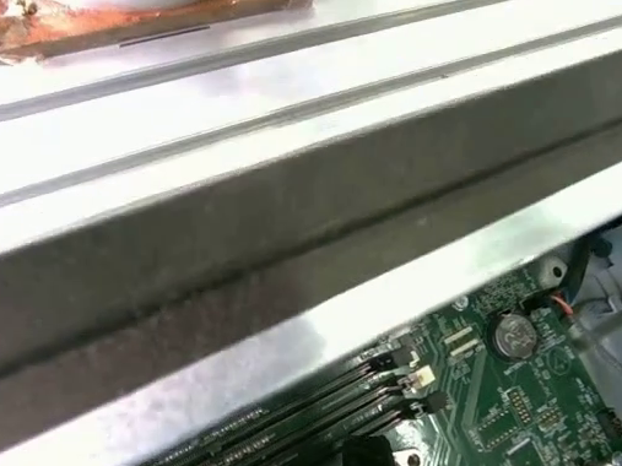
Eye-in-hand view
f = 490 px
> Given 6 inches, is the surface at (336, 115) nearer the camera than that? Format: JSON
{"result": false}
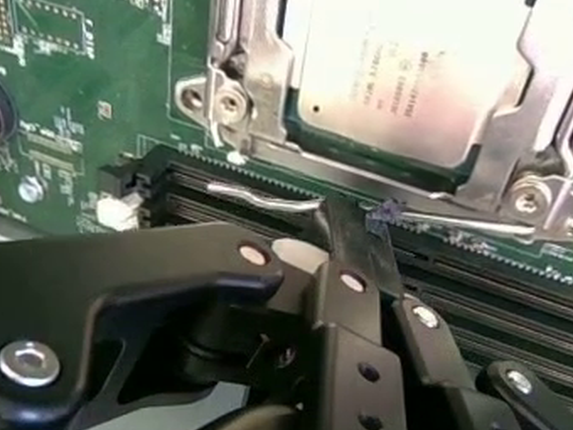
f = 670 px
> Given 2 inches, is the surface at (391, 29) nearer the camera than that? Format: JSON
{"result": false}
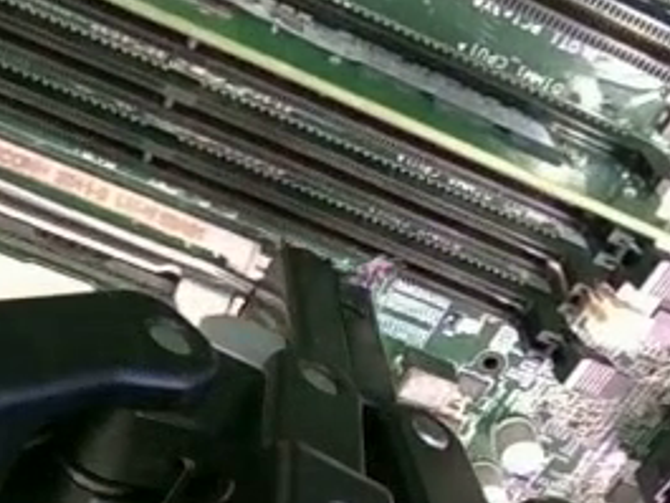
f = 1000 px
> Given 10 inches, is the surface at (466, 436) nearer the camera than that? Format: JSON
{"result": true}
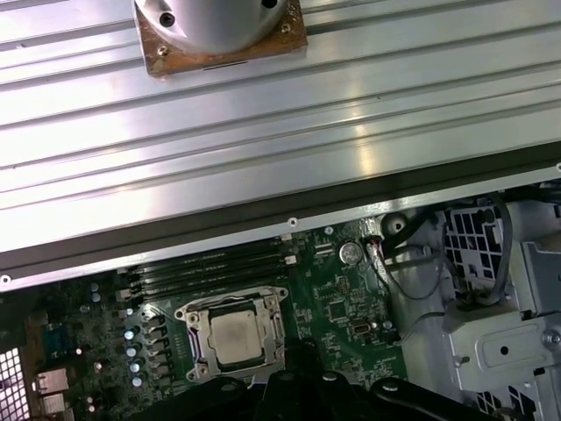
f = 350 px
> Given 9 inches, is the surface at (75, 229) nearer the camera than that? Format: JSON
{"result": false}
